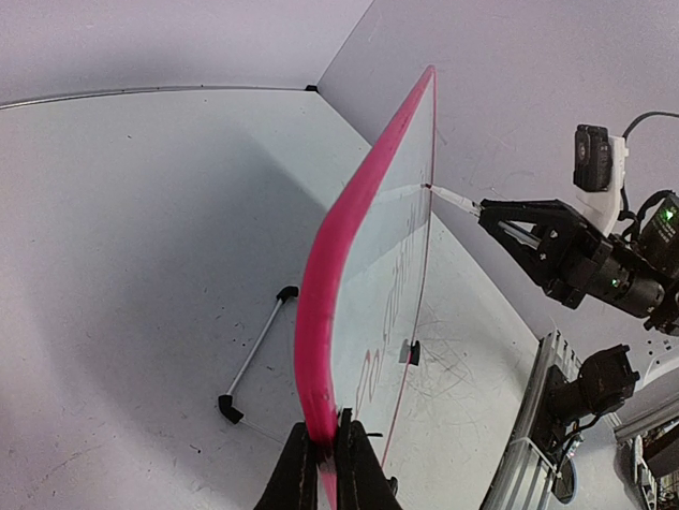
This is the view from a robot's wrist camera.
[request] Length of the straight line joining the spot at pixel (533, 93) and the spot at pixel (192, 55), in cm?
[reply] Close to 58.4 centimeters.
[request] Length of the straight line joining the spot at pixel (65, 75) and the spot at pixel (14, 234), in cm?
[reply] Close to 27.2 centimeters.
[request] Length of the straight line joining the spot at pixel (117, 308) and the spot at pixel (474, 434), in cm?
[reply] Close to 41.8 centimeters.
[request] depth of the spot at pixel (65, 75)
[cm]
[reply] Maybe 36.3 centimeters.
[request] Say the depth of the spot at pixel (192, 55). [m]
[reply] Around 0.498 meters.
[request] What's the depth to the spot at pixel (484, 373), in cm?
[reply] 47.8 centimeters or so.
